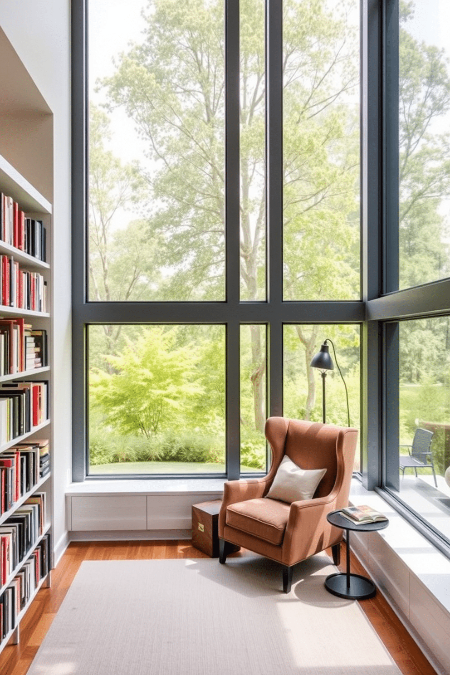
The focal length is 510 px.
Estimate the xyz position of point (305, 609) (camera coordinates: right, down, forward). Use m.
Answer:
(0.49, 1.66, 3.12)

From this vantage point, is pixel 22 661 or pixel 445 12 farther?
pixel 445 12

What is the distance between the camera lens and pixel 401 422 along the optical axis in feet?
12.9

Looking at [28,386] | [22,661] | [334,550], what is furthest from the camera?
[334,550]

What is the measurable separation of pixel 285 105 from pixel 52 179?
2190 millimetres

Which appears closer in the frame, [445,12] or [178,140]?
[445,12]

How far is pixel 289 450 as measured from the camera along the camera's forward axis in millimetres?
4125

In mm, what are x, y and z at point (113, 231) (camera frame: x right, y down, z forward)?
(-984, -940, 4531)

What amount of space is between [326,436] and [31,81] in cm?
314

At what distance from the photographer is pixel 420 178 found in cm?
352

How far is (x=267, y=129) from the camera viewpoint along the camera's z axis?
4.56 meters

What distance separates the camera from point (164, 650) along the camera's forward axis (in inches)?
106

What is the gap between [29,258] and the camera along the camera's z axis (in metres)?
3.06

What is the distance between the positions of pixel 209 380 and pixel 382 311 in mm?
1586

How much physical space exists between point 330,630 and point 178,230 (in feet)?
10.7

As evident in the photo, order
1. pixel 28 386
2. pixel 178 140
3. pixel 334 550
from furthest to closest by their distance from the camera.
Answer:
pixel 178 140, pixel 334 550, pixel 28 386

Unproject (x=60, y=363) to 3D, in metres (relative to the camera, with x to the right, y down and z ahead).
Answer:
(-1.28, 0.20, 3.97)

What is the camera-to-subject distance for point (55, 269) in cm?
376

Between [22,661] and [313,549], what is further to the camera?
[313,549]

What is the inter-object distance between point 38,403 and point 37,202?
1291mm

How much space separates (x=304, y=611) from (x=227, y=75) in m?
4.23

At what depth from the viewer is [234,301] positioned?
449cm

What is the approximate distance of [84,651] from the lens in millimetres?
2701
